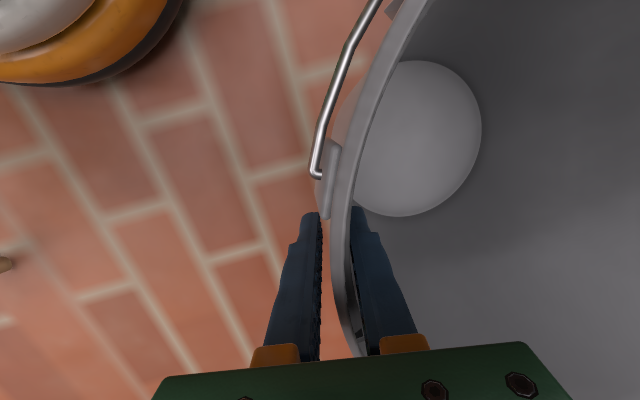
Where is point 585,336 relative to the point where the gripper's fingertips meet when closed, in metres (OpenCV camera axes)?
(0.186, 0.086, 0.022)

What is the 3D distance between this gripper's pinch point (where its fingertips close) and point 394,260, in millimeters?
131

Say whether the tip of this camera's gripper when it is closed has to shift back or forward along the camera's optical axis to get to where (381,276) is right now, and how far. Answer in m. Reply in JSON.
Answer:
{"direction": "back", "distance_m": 0.072}

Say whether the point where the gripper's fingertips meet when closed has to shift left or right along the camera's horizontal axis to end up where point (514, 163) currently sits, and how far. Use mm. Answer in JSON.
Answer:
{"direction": "right", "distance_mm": 221}

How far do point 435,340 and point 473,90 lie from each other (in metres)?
0.297

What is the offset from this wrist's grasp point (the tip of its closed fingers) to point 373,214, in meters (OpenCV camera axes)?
(0.066, 0.007, 0.194)

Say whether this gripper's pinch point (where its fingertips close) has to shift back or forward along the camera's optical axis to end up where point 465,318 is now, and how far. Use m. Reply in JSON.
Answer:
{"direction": "forward", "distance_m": 0.051}

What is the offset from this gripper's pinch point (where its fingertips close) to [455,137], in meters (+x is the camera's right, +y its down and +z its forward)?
(0.173, -0.097, 0.179)

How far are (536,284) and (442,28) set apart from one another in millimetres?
240

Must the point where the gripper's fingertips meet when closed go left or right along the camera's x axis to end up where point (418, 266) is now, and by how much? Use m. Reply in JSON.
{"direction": "right", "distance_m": 0.096}

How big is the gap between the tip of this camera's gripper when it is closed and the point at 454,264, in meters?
0.186

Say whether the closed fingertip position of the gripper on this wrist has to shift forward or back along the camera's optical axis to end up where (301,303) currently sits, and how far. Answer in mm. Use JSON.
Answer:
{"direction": "back", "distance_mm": 78}

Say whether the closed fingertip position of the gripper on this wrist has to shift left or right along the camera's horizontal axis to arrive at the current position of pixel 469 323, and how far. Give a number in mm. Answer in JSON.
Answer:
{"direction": "right", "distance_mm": 115}

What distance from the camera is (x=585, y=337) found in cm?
18.9

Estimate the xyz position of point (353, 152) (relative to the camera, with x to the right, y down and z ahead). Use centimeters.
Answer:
(1.0, -1.4, 7.6)

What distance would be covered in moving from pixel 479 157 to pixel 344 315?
347 mm

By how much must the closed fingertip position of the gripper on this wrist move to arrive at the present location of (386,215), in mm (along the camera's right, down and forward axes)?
(87, 9, 206)

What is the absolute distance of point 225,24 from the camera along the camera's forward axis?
1.198 feet

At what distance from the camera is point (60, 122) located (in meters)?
0.386

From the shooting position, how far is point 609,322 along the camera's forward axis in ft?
0.619
